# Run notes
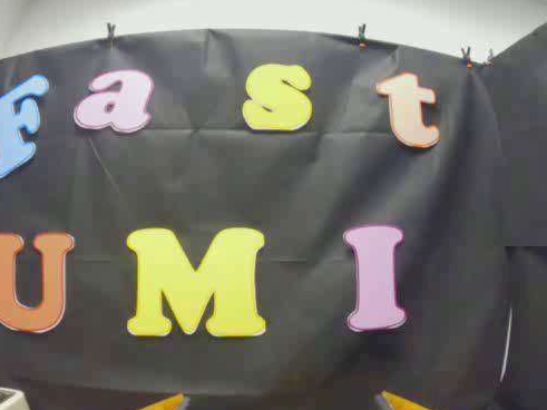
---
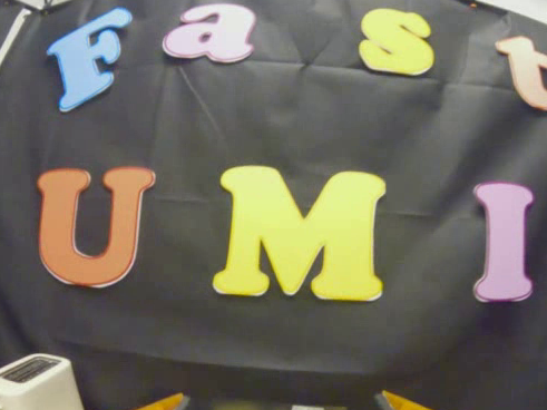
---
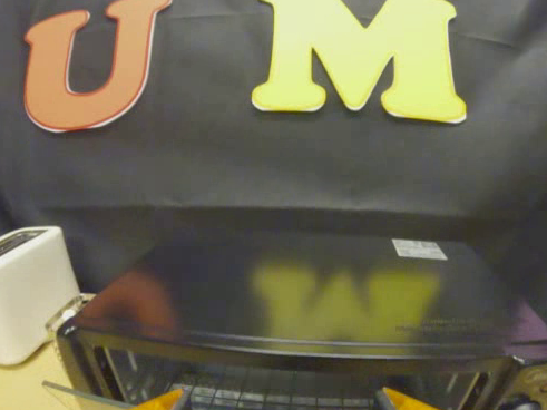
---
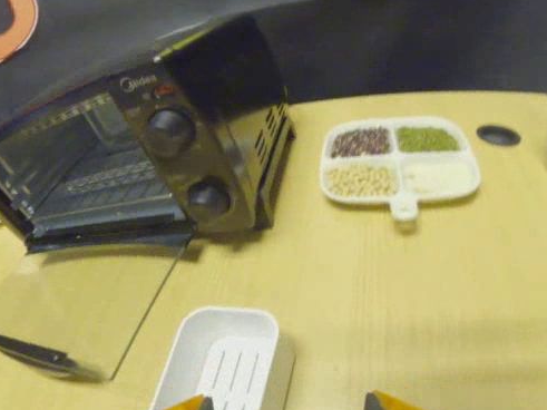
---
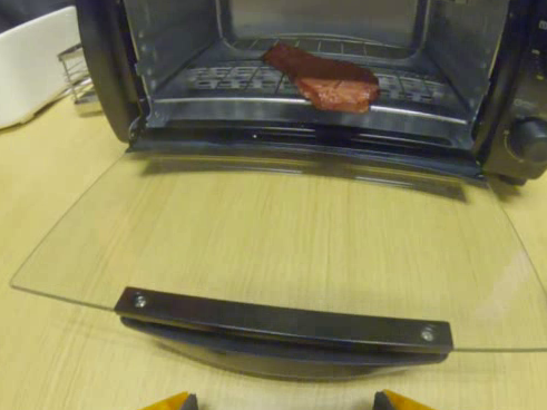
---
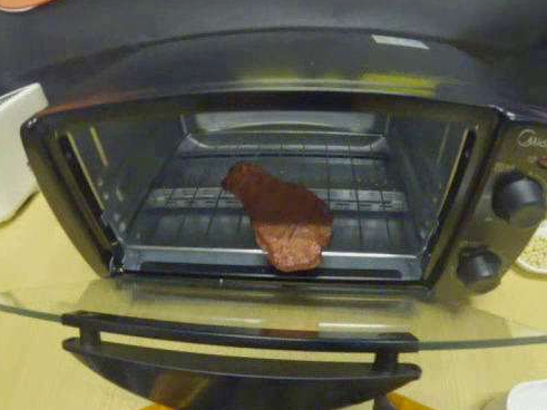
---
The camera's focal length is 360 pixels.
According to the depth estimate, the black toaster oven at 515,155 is 0.166 m from the camera.
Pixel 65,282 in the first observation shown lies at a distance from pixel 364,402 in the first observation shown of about 0.890 m.
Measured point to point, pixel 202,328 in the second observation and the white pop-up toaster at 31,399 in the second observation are 0.415 m apart.
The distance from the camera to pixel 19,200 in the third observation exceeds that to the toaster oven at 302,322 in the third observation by 0.391 m.
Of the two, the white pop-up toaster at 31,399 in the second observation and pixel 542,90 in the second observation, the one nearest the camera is the white pop-up toaster at 31,399 in the second observation.
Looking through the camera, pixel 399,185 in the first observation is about 0.922 m away.
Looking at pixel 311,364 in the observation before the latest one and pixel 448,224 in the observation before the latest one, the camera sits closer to pixel 311,364 in the observation before the latest one.
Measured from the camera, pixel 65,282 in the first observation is 0.822 m away.
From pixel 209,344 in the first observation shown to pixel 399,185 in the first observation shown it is 0.686 m.
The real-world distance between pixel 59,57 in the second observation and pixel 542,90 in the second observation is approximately 1.345 m.
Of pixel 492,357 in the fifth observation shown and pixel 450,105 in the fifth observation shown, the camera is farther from pixel 450,105 in the fifth observation shown.
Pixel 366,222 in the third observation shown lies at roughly 0.572 m from the camera.
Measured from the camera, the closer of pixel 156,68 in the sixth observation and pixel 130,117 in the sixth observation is pixel 130,117 in the sixth observation.
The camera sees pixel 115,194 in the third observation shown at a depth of 0.598 m.
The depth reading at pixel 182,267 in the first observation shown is 0.874 m.
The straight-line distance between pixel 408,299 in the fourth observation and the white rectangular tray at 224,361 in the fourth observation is 0.144 m.
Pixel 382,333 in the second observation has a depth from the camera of 0.684 m.
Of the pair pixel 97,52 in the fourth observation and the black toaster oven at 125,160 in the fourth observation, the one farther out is pixel 97,52 in the fourth observation.
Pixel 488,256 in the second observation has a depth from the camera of 0.680 m.
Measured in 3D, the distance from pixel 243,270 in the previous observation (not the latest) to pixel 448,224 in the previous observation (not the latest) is 0.146 m.
